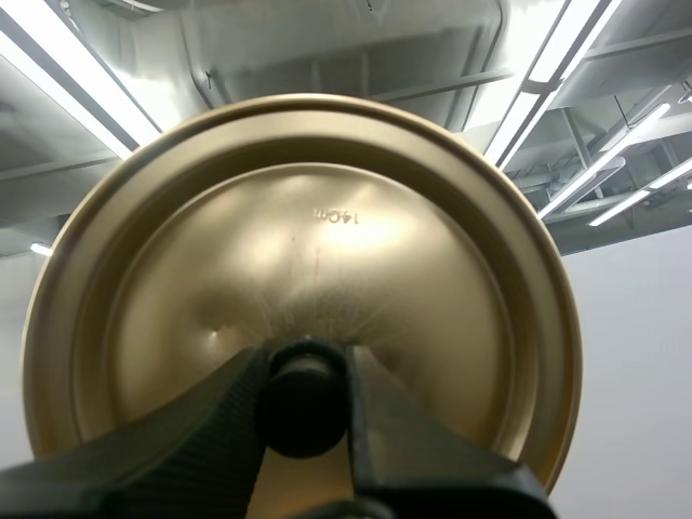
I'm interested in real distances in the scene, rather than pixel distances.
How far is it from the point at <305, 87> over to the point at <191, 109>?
approx 1.9 feet
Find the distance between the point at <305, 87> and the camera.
About 6.6 feet.
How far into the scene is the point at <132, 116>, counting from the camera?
Looks like 5.8 feet.
